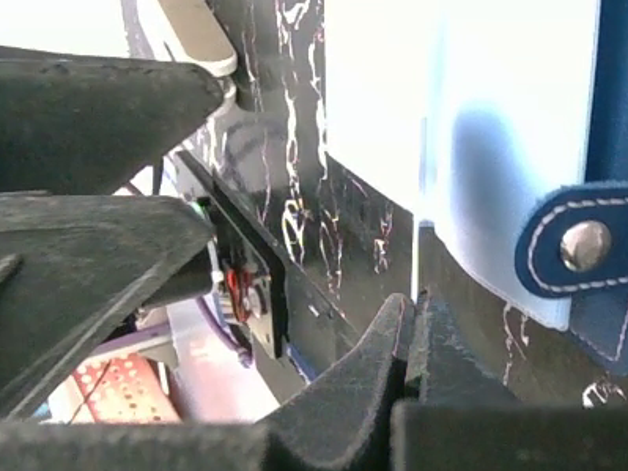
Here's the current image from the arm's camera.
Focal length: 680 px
what is distance of the point at 532,54 to the camera
Reply in plain English.
I'd say 5.7 in.
Depth of the point at 224,134 from the viewer? Reply in plain English.
17.2 in.
Pick the farther one: the point at 367,186 or the point at 131,397. Reply in plain English.
The point at 131,397 is further.
